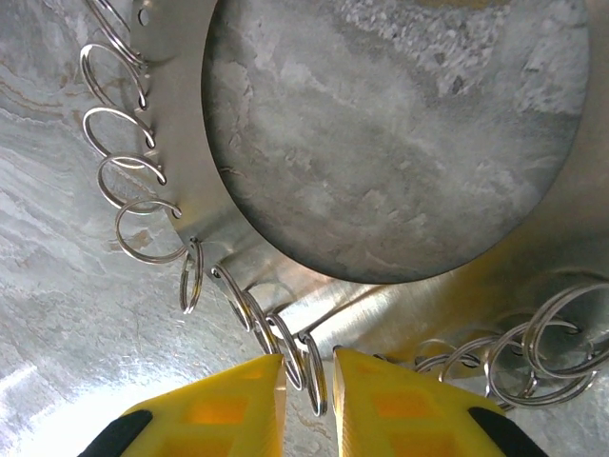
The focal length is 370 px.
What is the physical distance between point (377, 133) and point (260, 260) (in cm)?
5.0

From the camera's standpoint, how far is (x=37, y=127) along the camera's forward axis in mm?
142

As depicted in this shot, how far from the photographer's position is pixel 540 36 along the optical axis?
2.71 inches

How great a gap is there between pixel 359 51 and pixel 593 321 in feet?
0.25

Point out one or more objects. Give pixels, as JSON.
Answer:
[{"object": "keyring", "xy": [150, 141]}]

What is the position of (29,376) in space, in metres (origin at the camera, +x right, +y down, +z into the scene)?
(-0.155, 0.083, 0.206)

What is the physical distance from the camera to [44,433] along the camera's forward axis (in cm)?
21.8

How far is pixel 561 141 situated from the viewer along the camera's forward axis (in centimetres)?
7.2

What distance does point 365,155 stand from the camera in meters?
0.09

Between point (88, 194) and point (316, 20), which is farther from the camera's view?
point (88, 194)

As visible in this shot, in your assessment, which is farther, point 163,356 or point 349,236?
point 163,356

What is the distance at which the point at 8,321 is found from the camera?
19.9 cm

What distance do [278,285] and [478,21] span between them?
0.265 ft

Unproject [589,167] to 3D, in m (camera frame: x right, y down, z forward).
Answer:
(0.054, -0.012, 0.070)

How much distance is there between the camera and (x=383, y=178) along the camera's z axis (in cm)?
8.9

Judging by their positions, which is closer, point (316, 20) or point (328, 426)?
point (316, 20)

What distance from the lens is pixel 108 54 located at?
0.382 ft
